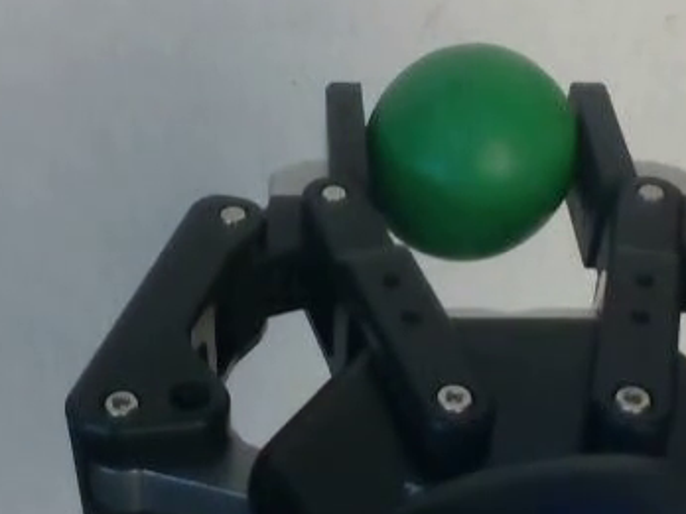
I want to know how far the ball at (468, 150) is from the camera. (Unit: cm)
20.1 centimeters

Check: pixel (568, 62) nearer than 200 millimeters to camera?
no

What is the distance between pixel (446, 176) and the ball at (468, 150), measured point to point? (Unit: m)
0.006 meters

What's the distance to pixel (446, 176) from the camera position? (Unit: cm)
20.2 centimeters

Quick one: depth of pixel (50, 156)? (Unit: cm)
46.7 centimeters

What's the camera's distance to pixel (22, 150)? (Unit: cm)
46.7 centimeters

